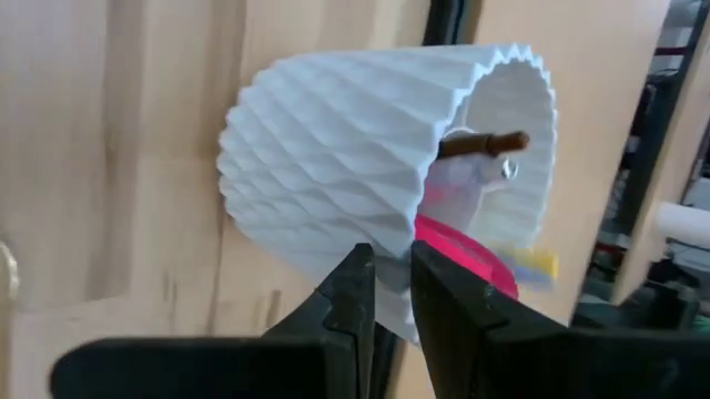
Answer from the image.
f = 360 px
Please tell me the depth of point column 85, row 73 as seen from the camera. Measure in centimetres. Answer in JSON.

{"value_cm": 13.7}

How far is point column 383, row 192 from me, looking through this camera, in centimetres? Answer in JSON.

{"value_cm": 10.4}

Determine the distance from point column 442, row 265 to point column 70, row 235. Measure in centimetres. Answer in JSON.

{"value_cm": 15.4}

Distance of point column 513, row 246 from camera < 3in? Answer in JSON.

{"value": false}

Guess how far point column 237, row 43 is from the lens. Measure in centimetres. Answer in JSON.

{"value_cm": 17.1}

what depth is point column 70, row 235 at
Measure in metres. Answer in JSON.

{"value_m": 0.149}

